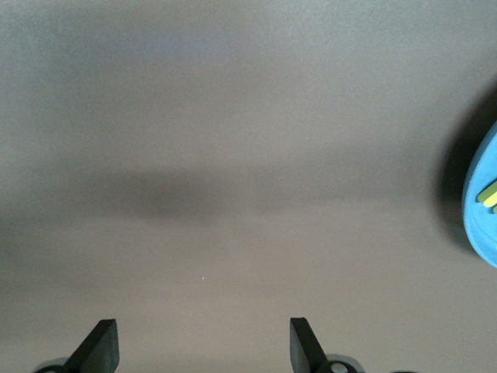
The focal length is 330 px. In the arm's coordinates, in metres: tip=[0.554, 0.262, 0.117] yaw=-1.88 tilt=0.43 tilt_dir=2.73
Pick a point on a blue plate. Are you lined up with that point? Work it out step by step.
Blue plate: pixel (478, 218)
Going straight down, the gripper lands at: (217, 203)
Error right in the picture: about 0.203 m
Error up in the picture: about -0.005 m
Picture right, in the arm's axes = (cos(yaw), sin(yaw)) = (cos(-1.88), sin(-1.88)) = (-0.304, -0.953)
Picture up, in the arm's axes = (-sin(yaw), cos(yaw)) = (0.953, -0.304)
Move = error right * picture right + error up * picture up = 0.203 * (-0.304, -0.953) + (-0.005) * (0.953, -0.304) = (-0.066, -0.192) m
Target = tip + move = (0.554, 0.262) + (-0.066, -0.192) = (0.488, 0.070) m
Distance to move = sqrt((-0.066)^2 + (-0.192)^2) = 0.203 m
Lined up (within 0.02 m)? 0.203 >= 0.02, so no
